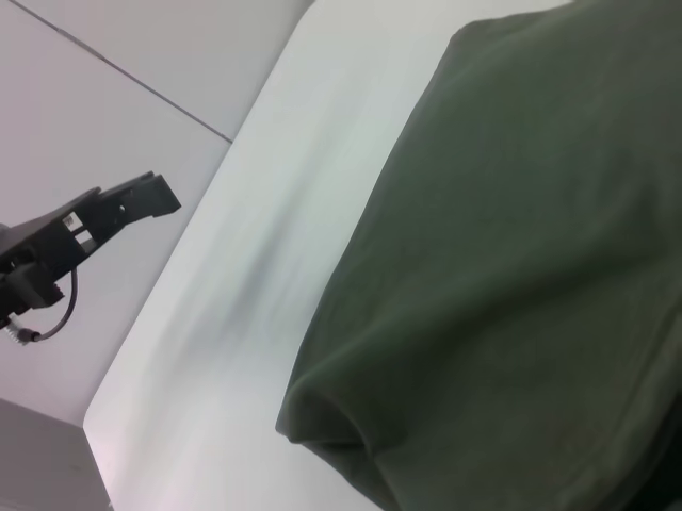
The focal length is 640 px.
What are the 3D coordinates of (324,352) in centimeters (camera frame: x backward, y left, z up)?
(-32.9, 1.2, -4.9)

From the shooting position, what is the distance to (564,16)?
0.283 meters

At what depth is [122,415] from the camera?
2.246 ft

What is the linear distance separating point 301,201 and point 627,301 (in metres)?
0.383

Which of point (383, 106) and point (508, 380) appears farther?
point (383, 106)

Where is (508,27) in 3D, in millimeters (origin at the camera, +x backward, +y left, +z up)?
(-327, -81, 116)

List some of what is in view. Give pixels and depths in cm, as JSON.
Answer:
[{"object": "shirt", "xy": [533, 266], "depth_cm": 24.1}]

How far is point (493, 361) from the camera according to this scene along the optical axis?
0.250 metres

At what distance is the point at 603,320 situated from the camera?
0.735 feet

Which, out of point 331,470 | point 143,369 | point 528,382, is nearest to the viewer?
point 528,382

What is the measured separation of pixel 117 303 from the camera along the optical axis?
0.815 m

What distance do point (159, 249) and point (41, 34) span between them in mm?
281

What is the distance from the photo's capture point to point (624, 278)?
8.76 inches

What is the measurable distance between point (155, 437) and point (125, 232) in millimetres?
313

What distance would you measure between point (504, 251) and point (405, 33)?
1.164 feet

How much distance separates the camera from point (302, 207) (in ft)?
1.854

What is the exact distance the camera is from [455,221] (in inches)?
11.59

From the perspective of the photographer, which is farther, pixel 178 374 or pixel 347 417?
pixel 178 374
